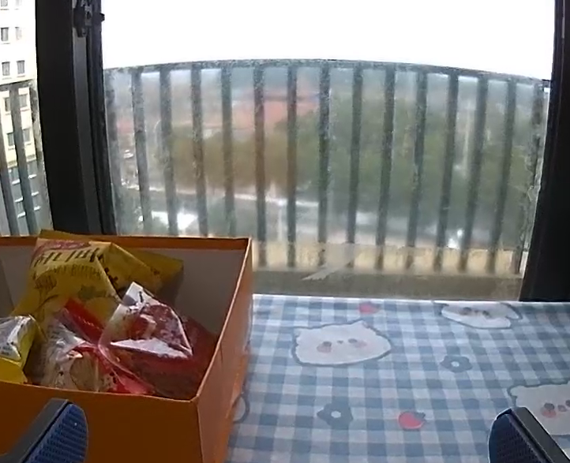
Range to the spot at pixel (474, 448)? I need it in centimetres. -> Roughly 34.0 centimetres.
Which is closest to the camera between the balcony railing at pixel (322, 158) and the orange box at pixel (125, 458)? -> The orange box is closer to the camera.
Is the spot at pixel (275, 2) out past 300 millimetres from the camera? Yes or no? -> Yes.
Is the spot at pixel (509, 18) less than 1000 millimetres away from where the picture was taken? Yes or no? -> Yes.
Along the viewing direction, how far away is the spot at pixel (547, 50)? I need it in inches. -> 25.6 inches or so.
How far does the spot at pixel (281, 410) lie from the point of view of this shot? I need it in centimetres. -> 39.4 centimetres.
